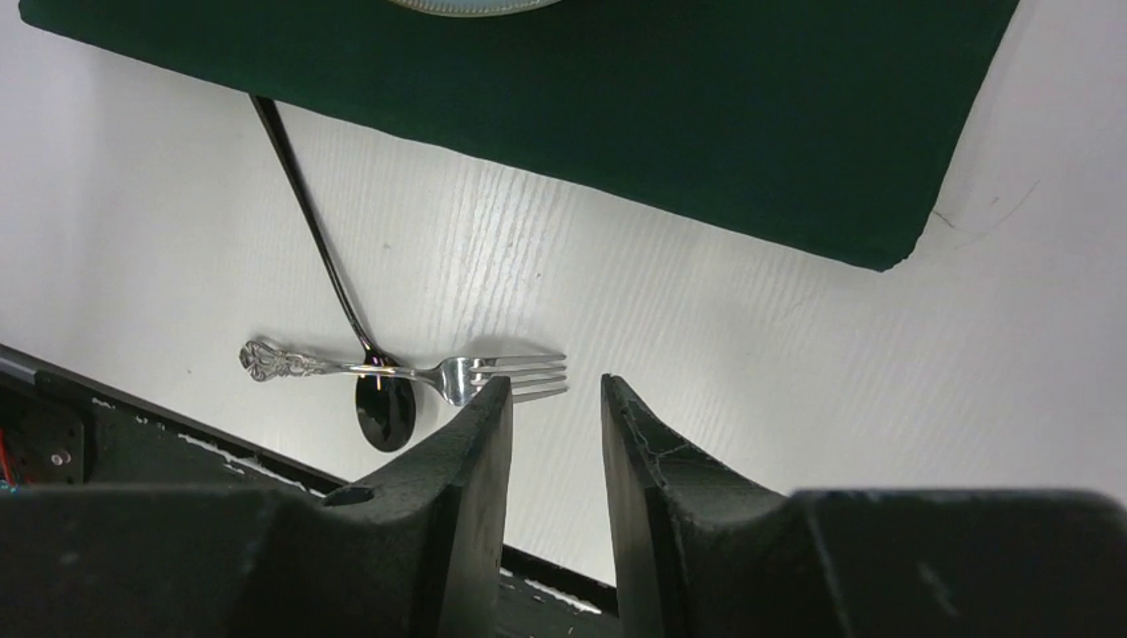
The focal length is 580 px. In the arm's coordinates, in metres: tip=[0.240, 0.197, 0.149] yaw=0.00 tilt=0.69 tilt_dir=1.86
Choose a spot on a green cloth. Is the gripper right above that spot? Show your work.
Green cloth: at (756, 113)
Spot straight below the gripper: (623, 292)
Gap right in the image ≈ 0.056 m
Gap up in the image ≈ 0.081 m
Image right, in the arm's axes = (cos(yaw), sin(yaw)) = (cos(0.00), sin(0.00)) = (1.000, 0.000)
Image up, in the arm's axes = (-sin(yaw), cos(yaw)) = (0.000, 1.000)
Move = gap right × image right + gap up × image up = 0.056 × (1.000, 0.000) + 0.081 × (0.000, 1.000) = (0.056, 0.081) m
New position = tip + move = (0.240, 0.197) + (0.056, 0.081) = (0.296, 0.278) m
Length of the move = √(0.056² + 0.081²) = 0.098 m
Lined up (within 0.02 m)? 0.098 ≥ 0.02, so no
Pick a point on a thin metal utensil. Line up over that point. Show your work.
Thin metal utensil: at (386, 395)
Spot straight below the gripper: (623, 292)
Gap right in the image ≈ -0.126 m
Gap up in the image ≈ -0.060 m
Image right, in the arm's axes = (cos(yaw), sin(yaw)) = (cos(0.00), sin(0.00)) = (1.000, 0.000)
Image up, in the arm's axes = (-sin(yaw), cos(yaw)) = (0.000, 1.000)
Move = gap right × image right + gap up × image up = -0.126 × (1.000, 0.000) + (-0.060) × (0.000, 1.000) = (-0.126, -0.060) m
New position = tip + move = (0.240, 0.197) + (-0.126, -0.060) = (0.114, 0.137) m
Length of the move = √((-0.126)² + (-0.060)²) = 0.140 m
Already lined up (within 0.02 m)? 0.140 ≥ 0.02, so no
